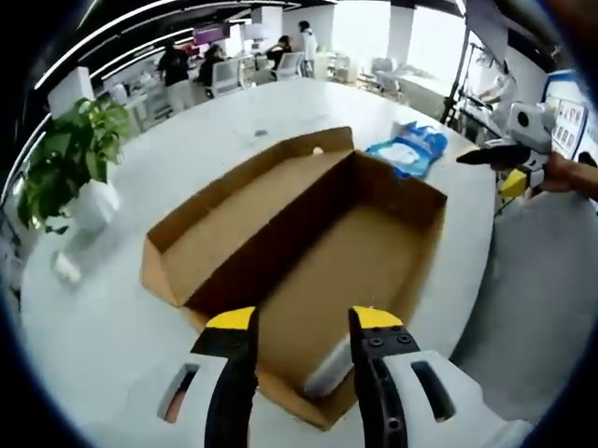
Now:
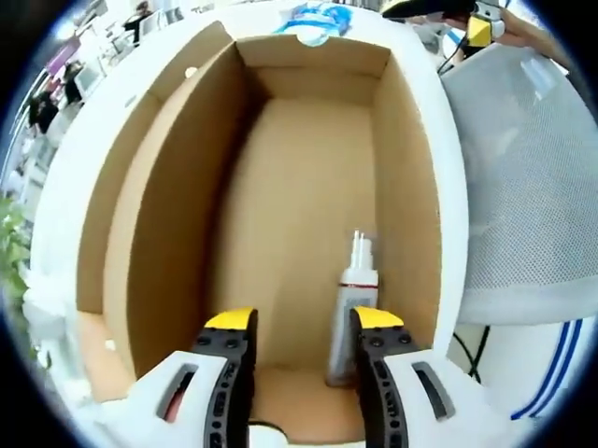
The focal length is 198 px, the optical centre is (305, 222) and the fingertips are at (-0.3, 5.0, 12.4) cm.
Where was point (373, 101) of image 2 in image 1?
[425, 231]
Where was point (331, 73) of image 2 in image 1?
[404, 200]
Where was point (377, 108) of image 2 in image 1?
[423, 239]
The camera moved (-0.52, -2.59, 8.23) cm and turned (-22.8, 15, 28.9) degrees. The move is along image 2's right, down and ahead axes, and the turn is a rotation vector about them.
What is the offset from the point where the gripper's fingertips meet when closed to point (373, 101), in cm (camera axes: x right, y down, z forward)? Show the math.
In image 1: (425, 231)
Lens distortion: too large to triangulate
Depth by eye ≈ 18.8 cm
Right of the camera ≈ 7.8 cm
Down from the camera ≈ -14.1 cm
Offset = (right, down, depth) - fingertips = (7.8, -14.1, 18.8) - (-0.3, 5.0, 12.4) = (8.1, -19.1, 6.4) cm
Would closing now pinch that exact spot? no
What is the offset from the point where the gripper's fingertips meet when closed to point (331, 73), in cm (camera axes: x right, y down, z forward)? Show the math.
In image 1: (404, 200)
Lens distortion: too large to triangulate
Depth by eye ≈ 16.1 cm
Right of the camera ≈ 2.6 cm
Down from the camera ≈ -15.5 cm
Offset = (right, down, depth) - fingertips = (2.6, -15.5, 16.1) - (-0.3, 5.0, 12.4) = (2.9, -20.5, 3.7) cm
Would closing now pinch that exact spot? no
